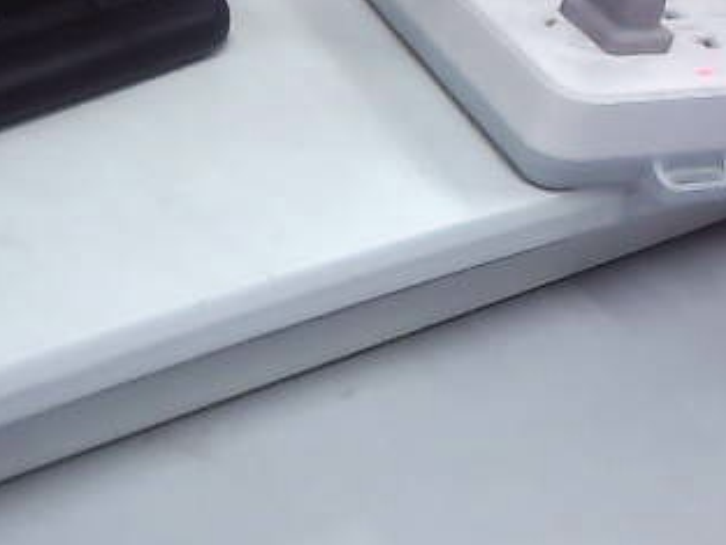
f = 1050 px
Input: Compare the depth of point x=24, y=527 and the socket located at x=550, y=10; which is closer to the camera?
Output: Point x=24, y=527.
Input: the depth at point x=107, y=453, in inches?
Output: About 9.7 inches.
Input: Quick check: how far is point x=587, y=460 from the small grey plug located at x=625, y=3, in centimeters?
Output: About 11.5 centimeters.
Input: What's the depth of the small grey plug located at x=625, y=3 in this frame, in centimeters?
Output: About 27.4 centimeters.
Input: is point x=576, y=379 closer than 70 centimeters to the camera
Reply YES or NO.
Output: YES.
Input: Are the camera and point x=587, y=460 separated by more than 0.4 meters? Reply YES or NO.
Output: NO.
